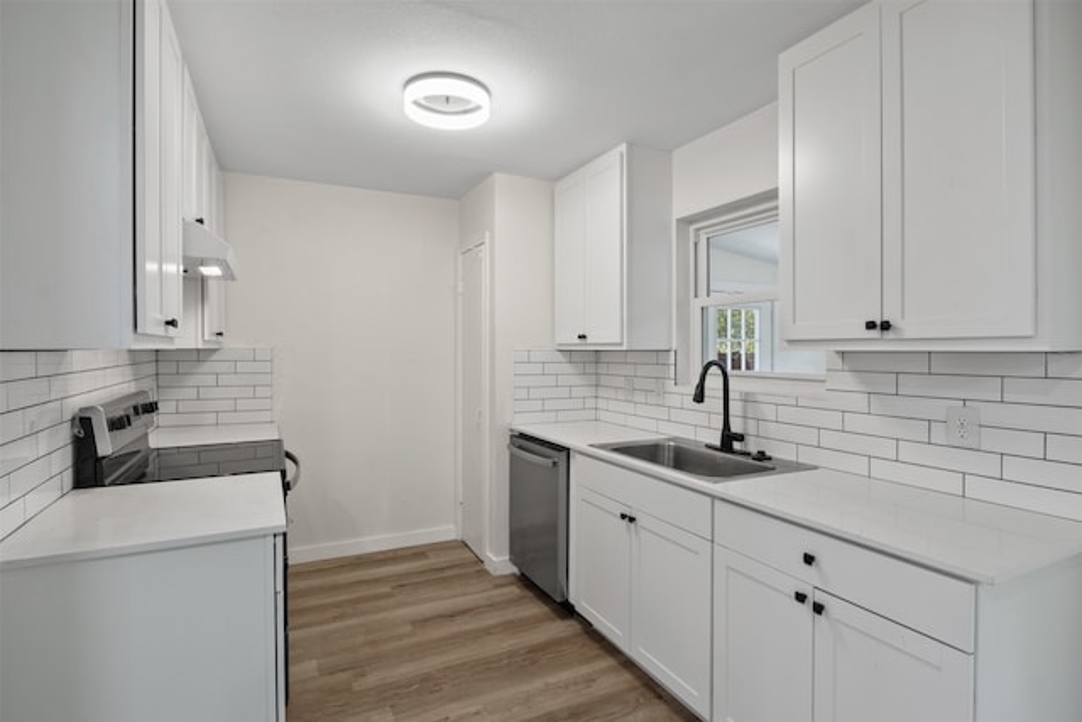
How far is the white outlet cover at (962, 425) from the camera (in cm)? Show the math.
Edges: (962, 406), (962, 447)
Real size: about 12.6 cm
Size in pixels = 447 - 406 = 41 px
Focal length: about 580 px
Depth = focal length * real size / size in pixels = 580 * 12.6 / 41 = 178.2 cm
